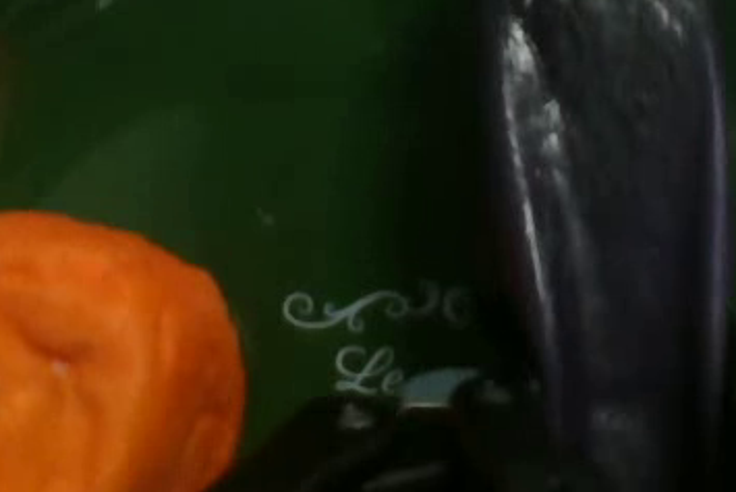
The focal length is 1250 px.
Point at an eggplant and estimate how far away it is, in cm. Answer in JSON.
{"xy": [602, 171], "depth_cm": 15.9}
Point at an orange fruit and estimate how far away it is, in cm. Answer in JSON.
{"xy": [32, 414], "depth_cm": 17.7}
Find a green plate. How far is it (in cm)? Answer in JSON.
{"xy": [249, 5], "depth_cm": 23.1}
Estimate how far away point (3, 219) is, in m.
0.197
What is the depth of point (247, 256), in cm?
22.7
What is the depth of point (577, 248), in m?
0.157
